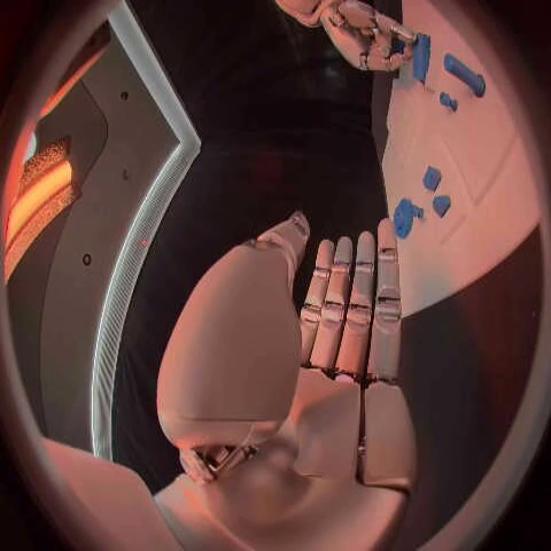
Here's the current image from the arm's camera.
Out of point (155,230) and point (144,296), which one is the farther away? point (155,230)
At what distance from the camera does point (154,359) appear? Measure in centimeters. 79.4
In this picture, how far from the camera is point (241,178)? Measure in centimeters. 93.7
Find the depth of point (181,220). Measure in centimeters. 102.3
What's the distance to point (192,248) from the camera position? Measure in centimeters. 90.4
